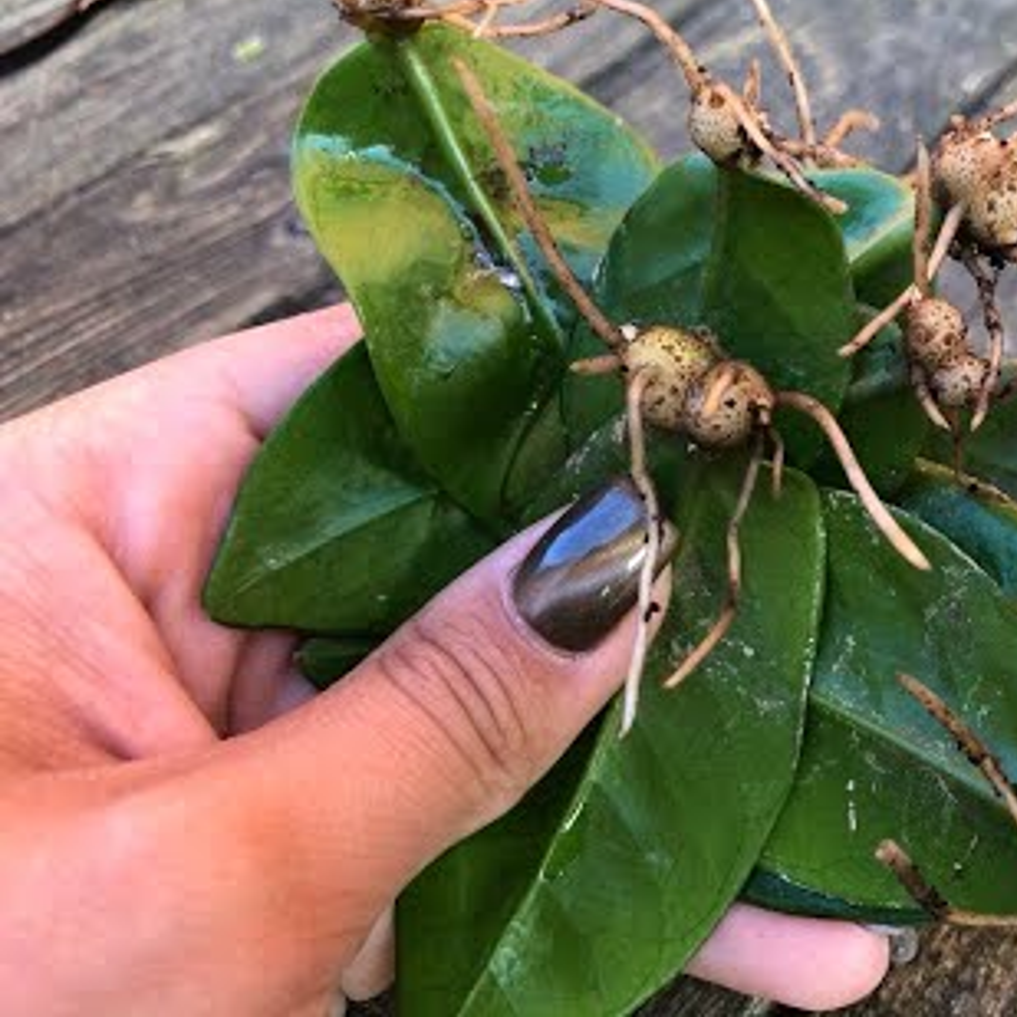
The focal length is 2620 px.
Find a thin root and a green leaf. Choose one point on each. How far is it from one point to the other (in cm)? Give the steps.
Thin root: pixel (646, 554), depth ≈ 29.2 cm
Green leaf: pixel (452, 232), depth ≈ 32.0 cm
Difference in the image plane ≈ 4.6 cm
Depth difference = 32.0 - 29.2 = 2.8 cm
Total distance = √(difference in the image plane² + depth difference²) = √(4.6² + 2.8²) = 5.4 cm
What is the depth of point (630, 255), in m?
0.318
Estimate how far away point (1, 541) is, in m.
0.332
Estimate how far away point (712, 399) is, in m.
0.290
